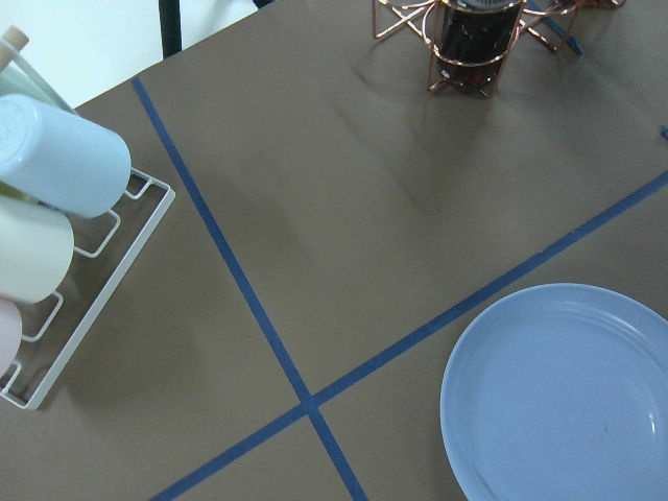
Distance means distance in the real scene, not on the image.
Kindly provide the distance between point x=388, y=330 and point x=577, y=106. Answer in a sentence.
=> I get 28.0 cm.
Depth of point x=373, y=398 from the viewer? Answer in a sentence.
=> Its depth is about 39.1 cm.
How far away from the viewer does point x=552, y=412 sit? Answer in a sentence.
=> Point x=552, y=412 sits about 37.2 cm away.
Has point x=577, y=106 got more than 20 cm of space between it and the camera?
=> Yes.
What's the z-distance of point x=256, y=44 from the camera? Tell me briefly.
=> 52.6 cm from the camera.
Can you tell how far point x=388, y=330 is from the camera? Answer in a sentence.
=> That's 40.8 cm.
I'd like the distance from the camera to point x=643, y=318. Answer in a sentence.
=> The camera is 37.7 cm from point x=643, y=318.
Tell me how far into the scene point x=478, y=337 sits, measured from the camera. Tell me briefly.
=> 38.4 cm.
